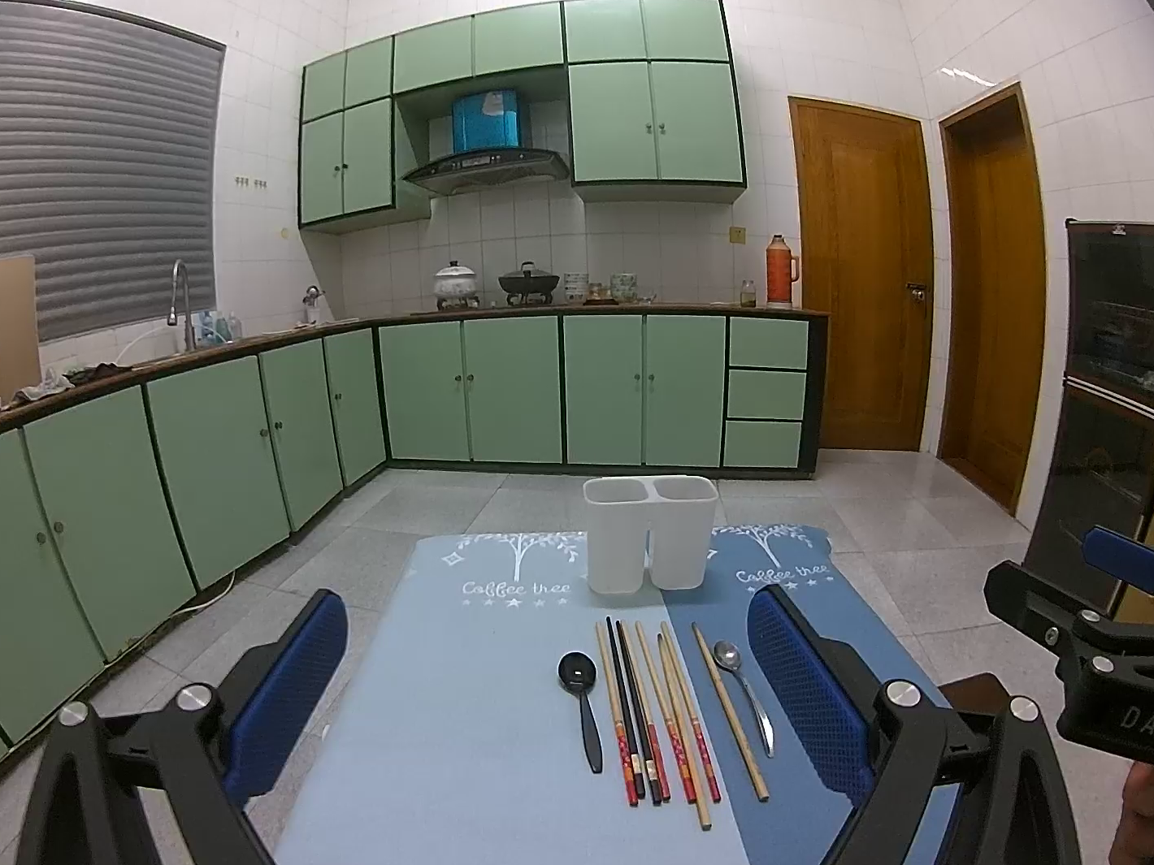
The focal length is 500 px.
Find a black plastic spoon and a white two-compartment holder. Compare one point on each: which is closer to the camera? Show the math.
Black plastic spoon: at (576, 669), depth ≈ 43.4 cm
White two-compartment holder: at (670, 508), depth ≈ 53.5 cm
Compare the depths: 43.4 < 53.5
Closer: black plastic spoon
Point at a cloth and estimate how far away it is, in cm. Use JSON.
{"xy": [449, 816], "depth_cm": 28.9}
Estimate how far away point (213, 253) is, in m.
1.80
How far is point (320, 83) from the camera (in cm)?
207.4
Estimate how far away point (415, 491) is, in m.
2.26
